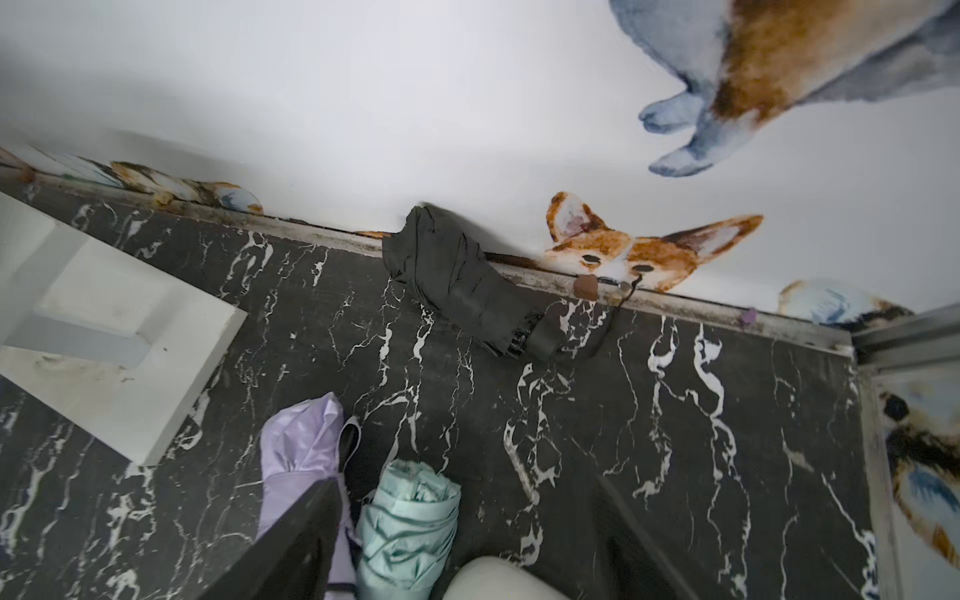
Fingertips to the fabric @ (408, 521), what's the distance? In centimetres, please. Around 17.2 centimetres to the fabric @ (408, 521).
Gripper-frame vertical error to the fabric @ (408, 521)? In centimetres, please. Move 14.4 centimetres down.
